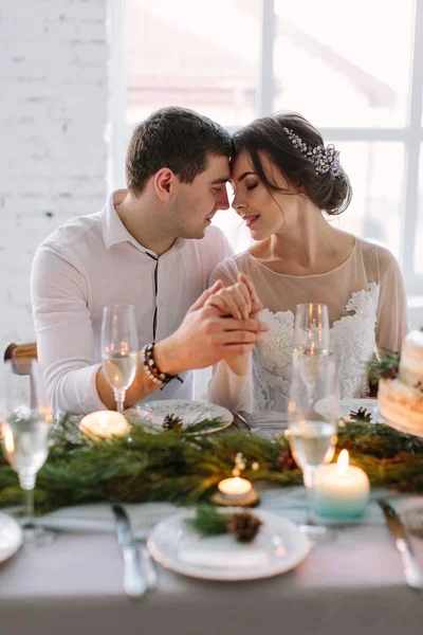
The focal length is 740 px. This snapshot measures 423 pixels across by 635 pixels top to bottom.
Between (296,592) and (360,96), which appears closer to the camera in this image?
(296,592)

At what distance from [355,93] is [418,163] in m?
0.48

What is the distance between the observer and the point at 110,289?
2.07 meters

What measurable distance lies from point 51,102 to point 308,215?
1.57 meters

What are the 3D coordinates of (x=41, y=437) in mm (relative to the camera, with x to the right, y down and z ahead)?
(-228, 161, 989)

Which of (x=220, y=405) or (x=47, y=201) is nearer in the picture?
(x=220, y=405)

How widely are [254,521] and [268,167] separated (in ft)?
4.33

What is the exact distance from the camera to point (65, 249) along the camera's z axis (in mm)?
2027

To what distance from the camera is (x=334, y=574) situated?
91 centimetres

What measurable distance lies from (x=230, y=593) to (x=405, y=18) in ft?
11.5

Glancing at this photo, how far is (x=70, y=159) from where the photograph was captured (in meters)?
3.30

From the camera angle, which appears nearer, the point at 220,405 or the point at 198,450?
the point at 198,450

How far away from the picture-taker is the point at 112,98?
362 cm

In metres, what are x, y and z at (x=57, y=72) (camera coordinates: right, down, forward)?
(-0.68, -1.08, 3.24)

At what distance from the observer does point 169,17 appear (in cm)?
366

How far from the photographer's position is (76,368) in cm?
184

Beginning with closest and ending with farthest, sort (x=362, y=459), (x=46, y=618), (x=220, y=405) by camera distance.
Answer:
(x=46, y=618)
(x=362, y=459)
(x=220, y=405)

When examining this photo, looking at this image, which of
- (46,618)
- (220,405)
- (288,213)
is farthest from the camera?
(288,213)

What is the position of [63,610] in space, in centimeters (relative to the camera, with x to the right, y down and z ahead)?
(-17, 34, 86)

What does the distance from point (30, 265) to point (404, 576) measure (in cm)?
274

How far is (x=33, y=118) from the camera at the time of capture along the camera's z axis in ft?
10.8

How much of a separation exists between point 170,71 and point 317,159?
182 centimetres

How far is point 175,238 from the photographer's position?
86.2 inches
